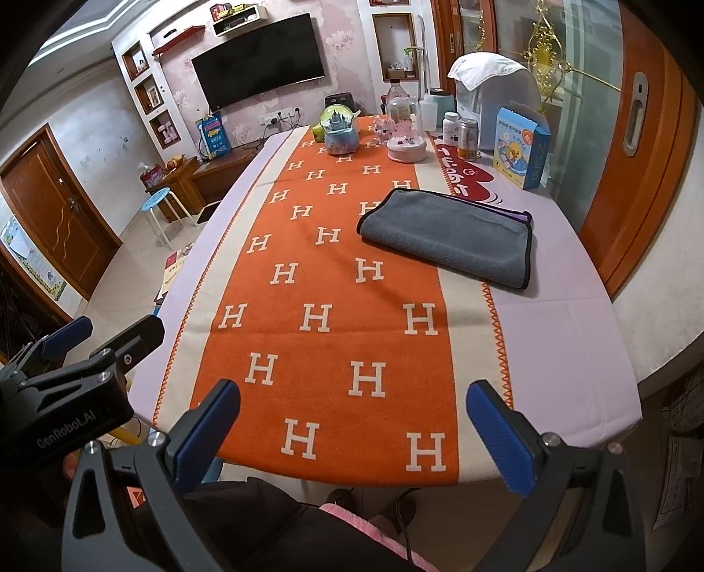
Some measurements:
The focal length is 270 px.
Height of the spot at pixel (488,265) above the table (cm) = 2.3
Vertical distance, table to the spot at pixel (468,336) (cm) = 0.0
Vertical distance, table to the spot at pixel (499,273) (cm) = 2.1
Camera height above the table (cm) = 32.2
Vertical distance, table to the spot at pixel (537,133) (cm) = 15.2
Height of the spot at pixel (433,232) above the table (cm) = 1.6
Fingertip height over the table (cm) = 19.7
